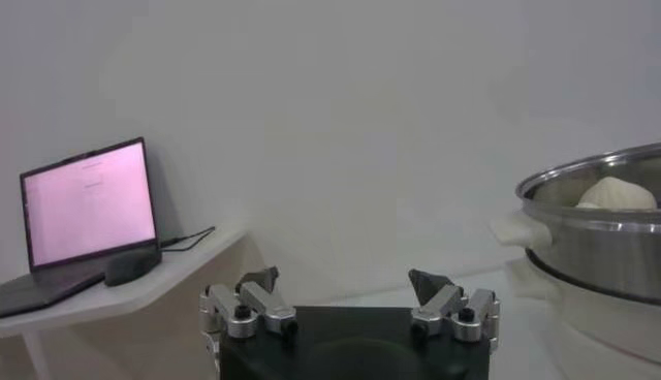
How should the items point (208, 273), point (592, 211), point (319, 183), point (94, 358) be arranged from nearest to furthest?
point (592, 211)
point (319, 183)
point (208, 273)
point (94, 358)

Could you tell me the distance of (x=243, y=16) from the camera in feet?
2.258

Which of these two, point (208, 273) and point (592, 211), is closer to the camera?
point (592, 211)

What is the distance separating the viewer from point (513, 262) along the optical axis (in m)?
0.409

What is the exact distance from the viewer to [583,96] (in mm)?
608

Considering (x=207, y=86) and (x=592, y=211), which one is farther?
(x=207, y=86)

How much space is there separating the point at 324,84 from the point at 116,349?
85.0 centimetres

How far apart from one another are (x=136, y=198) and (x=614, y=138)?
37.60 inches

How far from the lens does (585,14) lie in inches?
23.16

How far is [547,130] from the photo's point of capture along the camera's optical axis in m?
0.628

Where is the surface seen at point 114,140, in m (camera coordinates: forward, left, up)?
(0.785, 0.508, 0.117)

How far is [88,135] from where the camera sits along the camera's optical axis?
793 millimetres

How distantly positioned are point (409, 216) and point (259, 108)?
38.3 centimetres

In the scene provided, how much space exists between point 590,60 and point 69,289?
957 millimetres

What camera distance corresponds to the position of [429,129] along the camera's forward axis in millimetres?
663

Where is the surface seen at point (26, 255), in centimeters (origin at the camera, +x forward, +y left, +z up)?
(85.8, 78.0, -16.3)

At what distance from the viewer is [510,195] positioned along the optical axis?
2.154ft

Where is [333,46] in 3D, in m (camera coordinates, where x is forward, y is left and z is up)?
(0.669, -0.002, 0.285)

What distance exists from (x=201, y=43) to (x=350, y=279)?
0.593 meters

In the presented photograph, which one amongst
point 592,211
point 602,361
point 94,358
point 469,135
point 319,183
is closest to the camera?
point 592,211

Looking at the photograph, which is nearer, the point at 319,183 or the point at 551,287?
the point at 551,287

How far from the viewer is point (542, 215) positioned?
0.328m

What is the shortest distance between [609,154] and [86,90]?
1.003 metres
